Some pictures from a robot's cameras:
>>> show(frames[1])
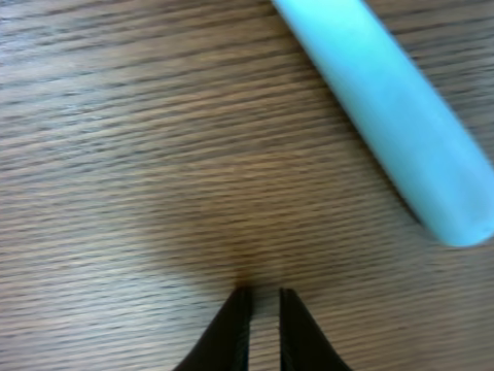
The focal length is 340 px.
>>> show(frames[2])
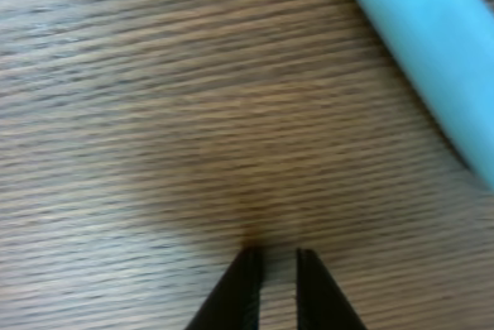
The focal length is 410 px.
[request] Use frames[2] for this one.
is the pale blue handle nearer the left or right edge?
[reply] right
